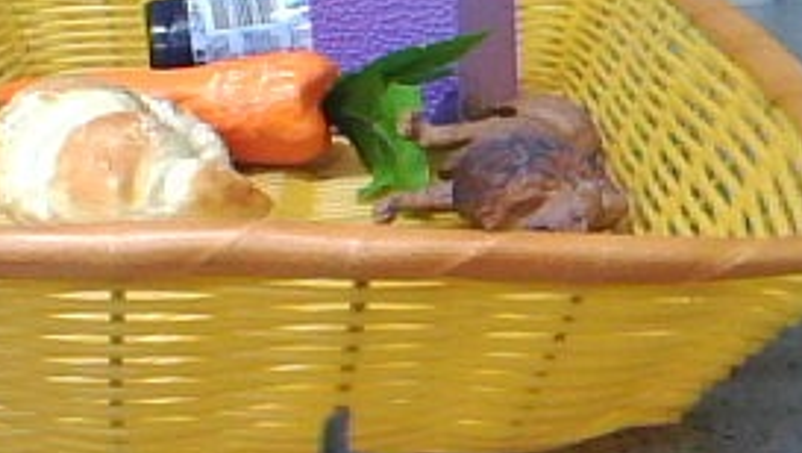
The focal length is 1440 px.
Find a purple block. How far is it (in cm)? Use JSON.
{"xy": [418, 13], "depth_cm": 51.5}
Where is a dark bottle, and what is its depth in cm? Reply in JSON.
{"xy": [230, 27], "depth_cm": 57.2}
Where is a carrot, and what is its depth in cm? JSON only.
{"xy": [239, 101], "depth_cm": 50.9}
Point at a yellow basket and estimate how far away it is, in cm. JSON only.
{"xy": [180, 351], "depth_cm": 27.7}
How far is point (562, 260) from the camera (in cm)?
25.5
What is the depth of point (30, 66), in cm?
60.9
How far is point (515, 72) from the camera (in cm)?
56.6
